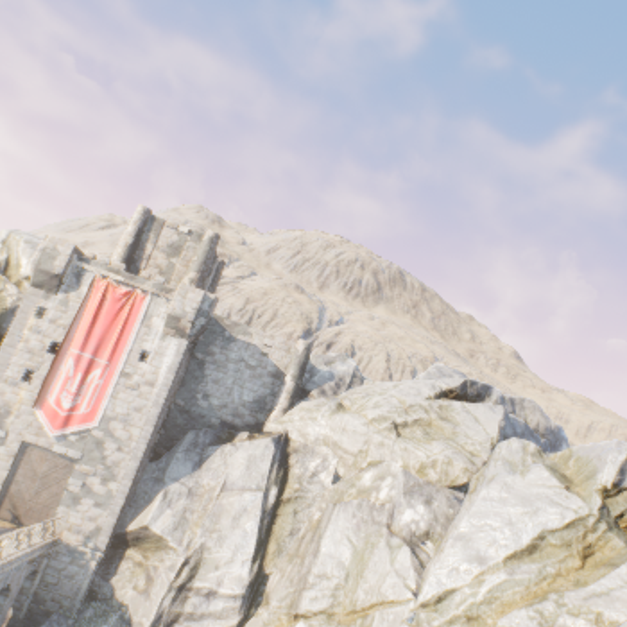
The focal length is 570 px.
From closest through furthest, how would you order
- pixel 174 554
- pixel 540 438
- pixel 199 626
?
pixel 199 626
pixel 174 554
pixel 540 438

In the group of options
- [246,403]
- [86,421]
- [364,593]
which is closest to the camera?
[364,593]

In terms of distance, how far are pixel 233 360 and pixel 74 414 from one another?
9321 mm

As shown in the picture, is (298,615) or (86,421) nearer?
(298,615)

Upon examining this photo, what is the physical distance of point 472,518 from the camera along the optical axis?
2228 centimetres

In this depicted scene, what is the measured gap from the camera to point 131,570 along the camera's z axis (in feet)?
97.4

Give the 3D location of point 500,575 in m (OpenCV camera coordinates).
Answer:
(6.78, 9.54, 19.84)

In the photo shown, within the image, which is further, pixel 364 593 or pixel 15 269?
pixel 15 269

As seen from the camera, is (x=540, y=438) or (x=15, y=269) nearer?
(x=15, y=269)

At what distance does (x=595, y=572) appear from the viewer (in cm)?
1947

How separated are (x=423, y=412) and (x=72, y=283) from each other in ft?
68.6

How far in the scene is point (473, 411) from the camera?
3266 centimetres

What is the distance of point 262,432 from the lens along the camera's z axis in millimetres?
34142

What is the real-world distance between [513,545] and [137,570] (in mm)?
19381

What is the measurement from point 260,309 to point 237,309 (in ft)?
10.1

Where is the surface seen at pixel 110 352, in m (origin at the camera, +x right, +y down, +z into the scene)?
(-10.99, 2.24, 31.94)

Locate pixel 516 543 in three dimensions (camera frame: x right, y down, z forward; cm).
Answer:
(768, 874, 2072)

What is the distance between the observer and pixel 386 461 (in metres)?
28.1

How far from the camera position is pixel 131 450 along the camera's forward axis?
102 feet

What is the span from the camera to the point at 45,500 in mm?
30347

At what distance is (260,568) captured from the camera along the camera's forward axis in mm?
27862

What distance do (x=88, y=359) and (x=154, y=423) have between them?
4975 millimetres

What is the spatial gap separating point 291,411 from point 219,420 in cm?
435
